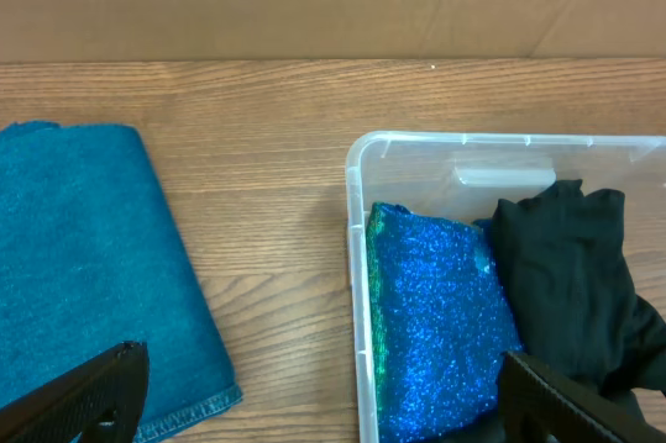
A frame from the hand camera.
Prompt: What's the straight-line gap from fingertip to the black cloth at [593, 331]?
Response: approximately 12.3 in

Prompt: Question for the scene: gripper goes 5.6 in ahead in its facing direction — is the blue cloth at [61, 278] still beyond it? Answer yes or no.
Response: yes

Prompt: In which lateral direction, left or right, does the blue cloth at [61, 278] sit relative to the gripper?
Response: left

